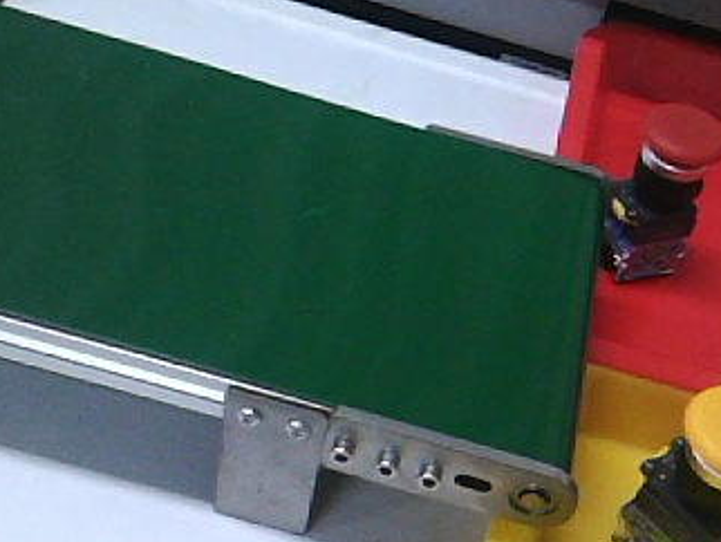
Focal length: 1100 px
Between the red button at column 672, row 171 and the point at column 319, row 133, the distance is 14.9 cm.
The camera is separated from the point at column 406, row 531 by 39.3 cm.
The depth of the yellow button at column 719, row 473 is 34.1 cm.
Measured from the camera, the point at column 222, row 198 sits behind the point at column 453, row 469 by 5.8 cm.
